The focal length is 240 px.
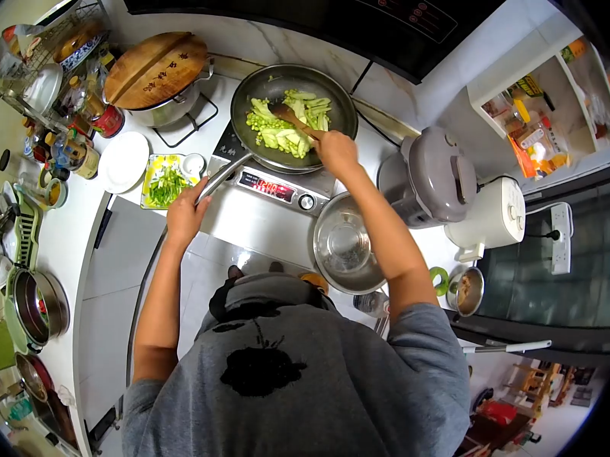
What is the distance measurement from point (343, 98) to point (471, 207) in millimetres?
529

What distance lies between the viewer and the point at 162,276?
1.175 ft

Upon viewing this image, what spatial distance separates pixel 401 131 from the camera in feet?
2.401

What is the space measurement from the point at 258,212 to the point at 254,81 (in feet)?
1.238

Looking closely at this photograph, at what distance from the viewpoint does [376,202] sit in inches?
15.68

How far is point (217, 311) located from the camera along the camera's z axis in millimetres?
377

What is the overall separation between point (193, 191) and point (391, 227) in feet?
1.256

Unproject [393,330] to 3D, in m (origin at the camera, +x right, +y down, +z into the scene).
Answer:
(0.121, 0.137, 0.279)

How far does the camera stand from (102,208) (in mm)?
558

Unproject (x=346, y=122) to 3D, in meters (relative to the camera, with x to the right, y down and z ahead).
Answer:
(0.119, -0.293, 0.600)

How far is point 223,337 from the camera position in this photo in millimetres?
271

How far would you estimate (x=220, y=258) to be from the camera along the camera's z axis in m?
1.332

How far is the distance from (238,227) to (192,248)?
82.4 centimetres

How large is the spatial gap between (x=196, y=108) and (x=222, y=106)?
93 mm

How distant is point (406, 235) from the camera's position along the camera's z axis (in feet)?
1.241

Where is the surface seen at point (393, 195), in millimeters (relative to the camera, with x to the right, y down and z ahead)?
(270, -97, 677)

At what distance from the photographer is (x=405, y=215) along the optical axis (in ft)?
2.282

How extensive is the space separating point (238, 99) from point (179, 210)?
0.340 m
